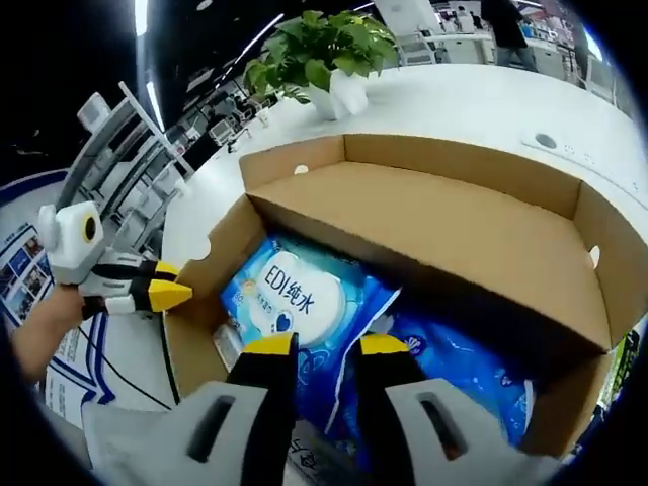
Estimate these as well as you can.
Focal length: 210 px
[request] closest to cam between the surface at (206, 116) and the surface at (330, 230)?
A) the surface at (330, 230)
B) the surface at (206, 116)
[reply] A) the surface at (330, 230)
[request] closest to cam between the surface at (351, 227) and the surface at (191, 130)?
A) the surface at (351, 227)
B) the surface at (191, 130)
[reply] A) the surface at (351, 227)
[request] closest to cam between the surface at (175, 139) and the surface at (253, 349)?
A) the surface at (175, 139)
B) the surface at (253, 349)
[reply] B) the surface at (253, 349)
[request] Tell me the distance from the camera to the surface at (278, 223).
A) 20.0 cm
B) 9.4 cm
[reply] A) 20.0 cm
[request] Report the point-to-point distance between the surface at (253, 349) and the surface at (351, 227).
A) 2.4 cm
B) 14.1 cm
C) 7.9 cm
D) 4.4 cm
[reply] C) 7.9 cm
